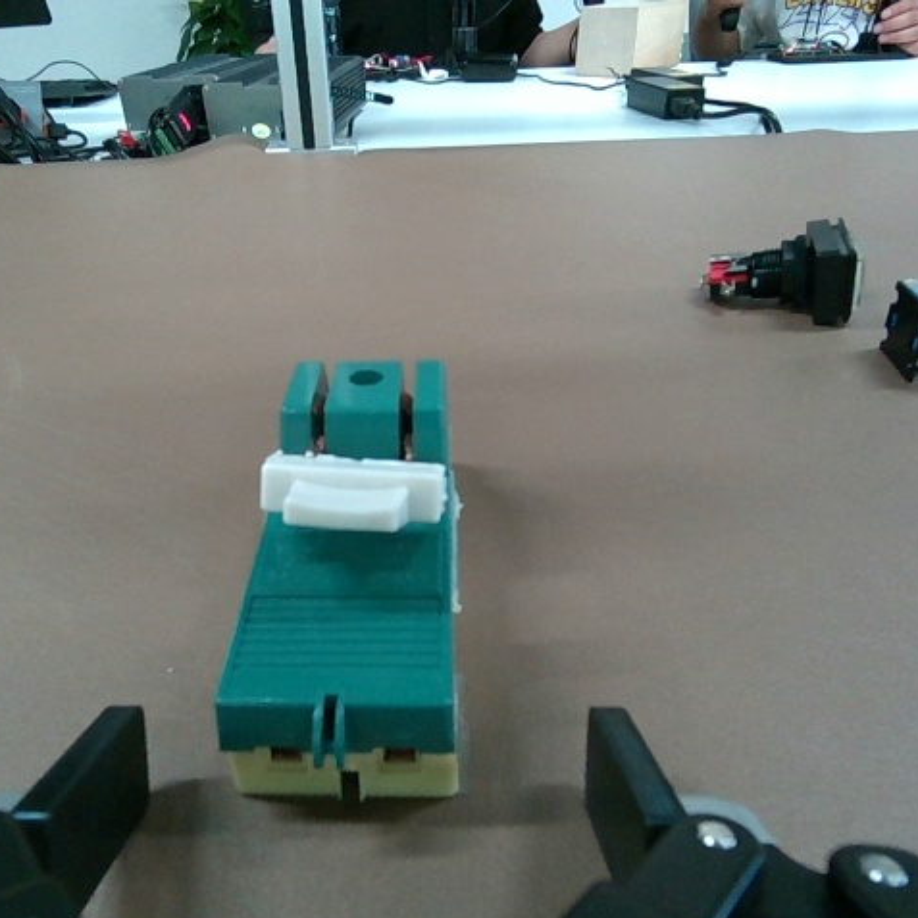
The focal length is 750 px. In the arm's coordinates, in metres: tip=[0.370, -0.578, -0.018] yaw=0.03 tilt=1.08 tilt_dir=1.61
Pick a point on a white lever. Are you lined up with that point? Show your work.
White lever: at (343, 489)
Going straight down, the gripper lands at: (365, 752)
Offset right in the picture ≈ -0.001 m
Offset up in the picture ≈ 0.020 m
Picture right, in the arm's axes = (cos(yaw), sin(yaw)) = (cos(0.03), sin(0.03)) = (1.000, 0.030)
Picture up, in the arm's axes = (-sin(yaw), cos(yaw)) = (-0.030, 1.000)
Move = offset right * picture right + offset up * picture up = -0.001 * (1.000, 0.030) + 0.020 * (-0.030, 1.000) = (-0.002, 0.020) m
New position = tip + move = (0.370, -0.578) + (-0.002, 0.020) = (0.368, -0.558) m
Distance to move = sqrt((-0.002)^2 + 0.020^2) = 0.02010 m
Lined up (within 0.02 m)? 0.02010 >= 0.02, so no
